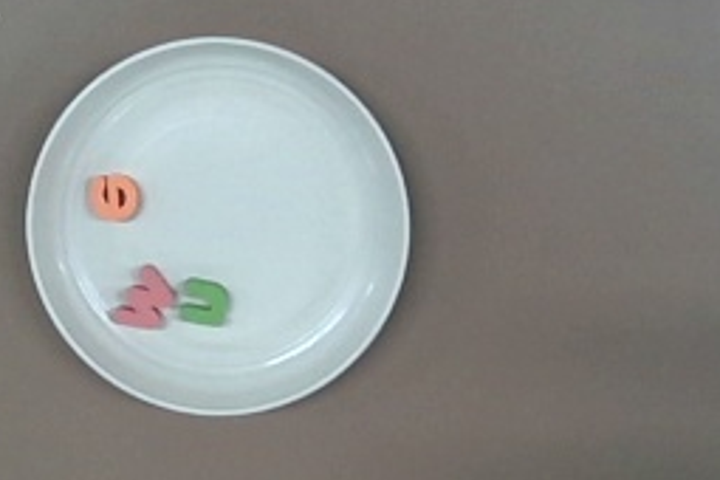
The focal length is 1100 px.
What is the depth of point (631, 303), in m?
0.60
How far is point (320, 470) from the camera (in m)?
0.62
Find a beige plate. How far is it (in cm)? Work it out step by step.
Location: (309, 139)
Edges: (26, 227), (410, 227)
Apparent size = 410 − 26 = 384 px
Actual size ≈ 20.2 cm
Depth = focal length × actual size ÷ apparent size = 1100 × 20.2 ÷ 384 = 57.9 cm
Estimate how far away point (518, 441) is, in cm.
61.7
